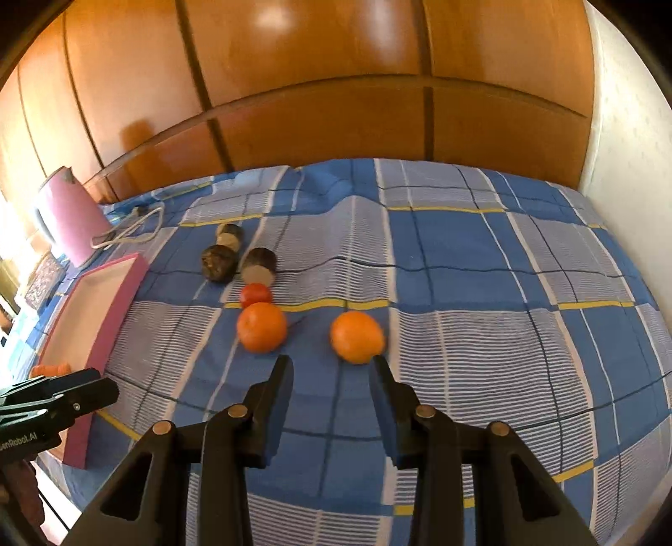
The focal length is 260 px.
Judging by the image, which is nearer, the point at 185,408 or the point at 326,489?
the point at 326,489

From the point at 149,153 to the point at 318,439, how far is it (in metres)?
0.631

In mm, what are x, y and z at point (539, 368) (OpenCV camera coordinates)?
(166, 60, 149)

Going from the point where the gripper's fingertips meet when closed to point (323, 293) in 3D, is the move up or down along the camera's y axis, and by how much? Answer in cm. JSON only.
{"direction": "up", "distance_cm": 3.5}

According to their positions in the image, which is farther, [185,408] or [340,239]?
[340,239]

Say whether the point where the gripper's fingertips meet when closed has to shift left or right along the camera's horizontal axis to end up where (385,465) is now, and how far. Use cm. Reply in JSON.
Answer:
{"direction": "right", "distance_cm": 3.2}

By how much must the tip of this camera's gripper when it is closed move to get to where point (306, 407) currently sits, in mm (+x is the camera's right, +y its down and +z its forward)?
(-18, 43, 37)

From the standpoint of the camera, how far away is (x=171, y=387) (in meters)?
0.185

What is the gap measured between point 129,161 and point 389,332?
0.674m

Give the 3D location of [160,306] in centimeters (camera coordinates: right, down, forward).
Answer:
(-20.3, 1.7, 25.9)

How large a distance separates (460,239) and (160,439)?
302 millimetres

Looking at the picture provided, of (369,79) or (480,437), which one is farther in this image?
(369,79)

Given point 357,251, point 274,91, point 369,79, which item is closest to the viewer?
point 357,251

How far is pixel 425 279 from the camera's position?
230mm

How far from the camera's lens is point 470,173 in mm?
335

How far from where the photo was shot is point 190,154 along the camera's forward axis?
42.6cm

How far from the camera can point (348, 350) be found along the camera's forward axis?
175mm

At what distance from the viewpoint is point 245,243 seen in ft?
1.029

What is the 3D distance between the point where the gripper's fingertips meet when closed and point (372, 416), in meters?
0.057

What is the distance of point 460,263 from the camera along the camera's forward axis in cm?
23.7

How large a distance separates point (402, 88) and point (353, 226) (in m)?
0.281

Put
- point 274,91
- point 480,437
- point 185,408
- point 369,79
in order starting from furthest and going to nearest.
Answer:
point 274,91 > point 369,79 > point 185,408 > point 480,437

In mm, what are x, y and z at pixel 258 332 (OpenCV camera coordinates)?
(-54, 30, 187)

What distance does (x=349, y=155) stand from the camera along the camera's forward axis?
1.372 feet

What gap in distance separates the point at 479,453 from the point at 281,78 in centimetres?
49.6

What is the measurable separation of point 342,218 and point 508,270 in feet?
0.629

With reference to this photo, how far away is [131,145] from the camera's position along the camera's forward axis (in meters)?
0.390
